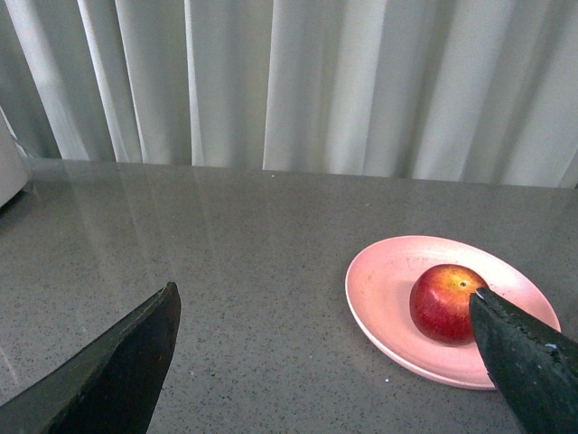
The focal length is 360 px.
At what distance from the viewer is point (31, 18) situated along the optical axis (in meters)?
0.627

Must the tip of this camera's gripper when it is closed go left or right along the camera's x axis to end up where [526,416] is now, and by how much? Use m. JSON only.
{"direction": "right", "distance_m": 0.044}

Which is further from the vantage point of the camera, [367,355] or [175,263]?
[175,263]

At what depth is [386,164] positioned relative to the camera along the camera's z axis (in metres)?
0.718

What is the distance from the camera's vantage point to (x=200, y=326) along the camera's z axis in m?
0.395

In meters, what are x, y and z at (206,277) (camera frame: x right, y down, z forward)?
(-0.106, 0.071, 0.466)

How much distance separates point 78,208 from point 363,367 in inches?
21.29

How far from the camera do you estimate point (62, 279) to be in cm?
46.3

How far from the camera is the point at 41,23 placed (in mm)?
634

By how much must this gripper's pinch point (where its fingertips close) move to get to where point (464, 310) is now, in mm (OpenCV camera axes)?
(156, 61, 233)

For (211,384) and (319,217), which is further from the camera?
(319,217)

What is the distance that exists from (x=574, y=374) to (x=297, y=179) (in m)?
0.660

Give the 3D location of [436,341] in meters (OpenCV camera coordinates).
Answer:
(0.150, 0.120, 0.362)

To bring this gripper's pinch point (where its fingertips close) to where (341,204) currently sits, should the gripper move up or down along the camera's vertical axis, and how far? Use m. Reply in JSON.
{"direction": "up", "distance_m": 0.052}

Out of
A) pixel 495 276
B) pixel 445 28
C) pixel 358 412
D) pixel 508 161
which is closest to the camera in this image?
pixel 358 412

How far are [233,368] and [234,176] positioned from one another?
44.7cm

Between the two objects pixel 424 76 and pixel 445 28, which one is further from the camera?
pixel 424 76

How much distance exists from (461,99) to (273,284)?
468mm

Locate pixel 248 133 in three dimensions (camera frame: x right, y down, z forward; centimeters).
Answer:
(-8.1, -18.2, 73.8)

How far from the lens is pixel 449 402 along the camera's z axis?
322mm

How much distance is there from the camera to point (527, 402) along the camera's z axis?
3.10 inches

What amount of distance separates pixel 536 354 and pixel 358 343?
1.040 feet

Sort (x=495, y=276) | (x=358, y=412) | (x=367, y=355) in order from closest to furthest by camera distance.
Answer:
(x=358, y=412) → (x=367, y=355) → (x=495, y=276)

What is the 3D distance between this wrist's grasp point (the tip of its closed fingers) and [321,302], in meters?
0.335

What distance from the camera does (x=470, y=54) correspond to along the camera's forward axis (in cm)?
58.6

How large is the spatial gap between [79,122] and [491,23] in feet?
2.563

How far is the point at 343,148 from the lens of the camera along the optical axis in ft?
2.332
